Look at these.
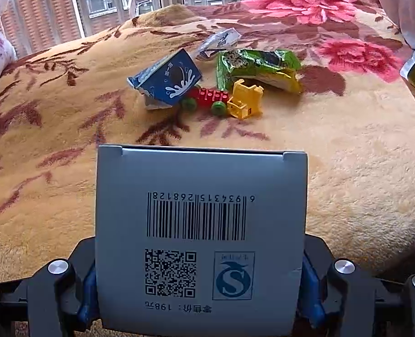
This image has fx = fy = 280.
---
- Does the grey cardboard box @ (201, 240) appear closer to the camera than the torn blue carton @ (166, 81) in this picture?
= Yes.
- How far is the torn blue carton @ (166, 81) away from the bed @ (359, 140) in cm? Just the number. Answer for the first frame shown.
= 23.8
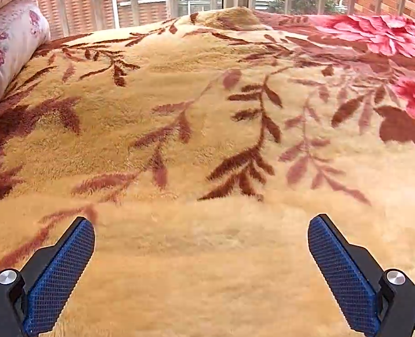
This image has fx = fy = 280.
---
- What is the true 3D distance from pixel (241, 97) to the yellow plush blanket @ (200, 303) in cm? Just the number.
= 26.5
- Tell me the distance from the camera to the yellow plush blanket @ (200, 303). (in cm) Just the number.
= 16.4
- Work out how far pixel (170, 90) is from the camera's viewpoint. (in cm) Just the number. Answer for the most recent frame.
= 36.1
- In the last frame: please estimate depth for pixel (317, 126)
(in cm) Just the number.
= 32.9
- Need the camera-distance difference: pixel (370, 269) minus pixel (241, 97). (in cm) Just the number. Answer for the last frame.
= -27.5
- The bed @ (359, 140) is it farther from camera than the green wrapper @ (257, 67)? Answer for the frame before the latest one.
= No.
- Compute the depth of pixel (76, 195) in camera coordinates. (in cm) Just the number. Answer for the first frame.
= 24.7
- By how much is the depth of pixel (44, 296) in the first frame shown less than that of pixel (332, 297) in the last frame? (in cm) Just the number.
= 10.0
